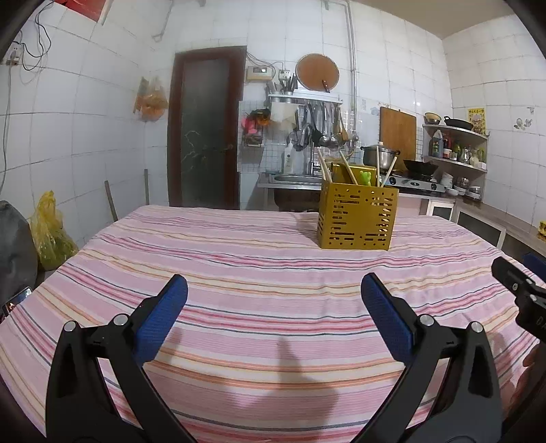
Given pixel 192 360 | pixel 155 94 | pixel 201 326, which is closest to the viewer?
pixel 192 360

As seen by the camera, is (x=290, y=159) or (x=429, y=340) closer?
(x=429, y=340)

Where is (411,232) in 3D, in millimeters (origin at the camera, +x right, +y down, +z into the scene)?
(367, 41, 472)

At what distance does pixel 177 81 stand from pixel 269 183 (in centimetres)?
131.7

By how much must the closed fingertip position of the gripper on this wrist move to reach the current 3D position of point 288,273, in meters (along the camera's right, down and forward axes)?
(0.025, 0.050, 0.184)

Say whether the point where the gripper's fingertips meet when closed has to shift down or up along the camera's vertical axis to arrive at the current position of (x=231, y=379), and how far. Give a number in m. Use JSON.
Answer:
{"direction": "down", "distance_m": 0.104}

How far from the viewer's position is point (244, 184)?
1721mm

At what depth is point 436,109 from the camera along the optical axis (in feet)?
4.973

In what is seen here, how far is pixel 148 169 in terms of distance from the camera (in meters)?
1.659

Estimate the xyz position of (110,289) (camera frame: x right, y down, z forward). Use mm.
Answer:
(-228, 101, 217)

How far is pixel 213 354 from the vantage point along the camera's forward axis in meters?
0.163

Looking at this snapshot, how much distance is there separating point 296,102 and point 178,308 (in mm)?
1682

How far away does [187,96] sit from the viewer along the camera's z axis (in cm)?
149.6

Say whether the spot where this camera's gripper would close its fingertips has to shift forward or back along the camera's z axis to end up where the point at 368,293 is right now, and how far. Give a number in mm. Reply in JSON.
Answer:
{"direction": "back", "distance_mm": 34}

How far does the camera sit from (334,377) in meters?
0.141

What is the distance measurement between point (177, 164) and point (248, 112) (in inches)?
29.66

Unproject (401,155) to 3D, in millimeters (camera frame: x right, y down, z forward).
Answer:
(1196, -571, 1637)

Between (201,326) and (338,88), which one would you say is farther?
(338,88)

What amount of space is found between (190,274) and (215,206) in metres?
1.574

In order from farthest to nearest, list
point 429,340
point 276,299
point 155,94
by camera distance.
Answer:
point 155,94 → point 276,299 → point 429,340

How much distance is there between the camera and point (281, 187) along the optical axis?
1.148m

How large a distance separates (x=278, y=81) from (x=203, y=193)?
1137 millimetres

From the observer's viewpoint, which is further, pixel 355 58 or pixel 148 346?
pixel 355 58

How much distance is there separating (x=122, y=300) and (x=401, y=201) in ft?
4.941

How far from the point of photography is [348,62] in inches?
55.46

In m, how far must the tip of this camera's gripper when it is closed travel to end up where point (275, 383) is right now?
0.106

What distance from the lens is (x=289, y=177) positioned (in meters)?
1.425
